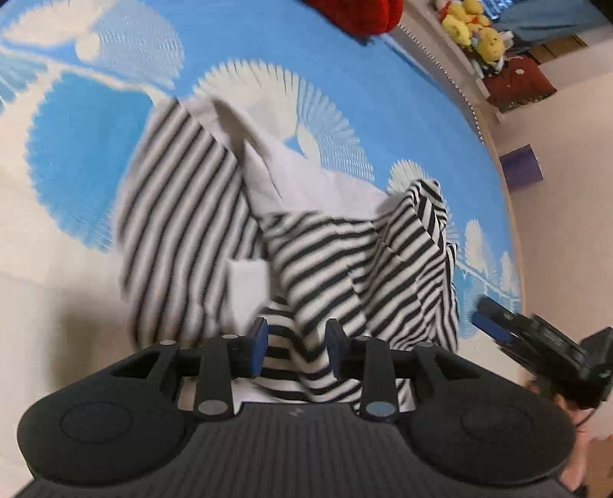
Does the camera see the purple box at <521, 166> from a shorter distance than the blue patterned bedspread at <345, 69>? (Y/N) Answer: N
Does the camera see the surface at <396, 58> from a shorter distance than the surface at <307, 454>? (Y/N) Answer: N
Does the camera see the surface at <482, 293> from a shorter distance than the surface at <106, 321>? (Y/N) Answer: N
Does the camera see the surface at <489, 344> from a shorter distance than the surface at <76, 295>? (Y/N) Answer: N
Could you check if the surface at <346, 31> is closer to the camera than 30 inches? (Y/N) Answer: Y
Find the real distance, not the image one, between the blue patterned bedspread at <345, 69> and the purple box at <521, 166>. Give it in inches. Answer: 46.3
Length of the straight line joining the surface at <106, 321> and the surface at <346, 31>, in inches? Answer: 26.4
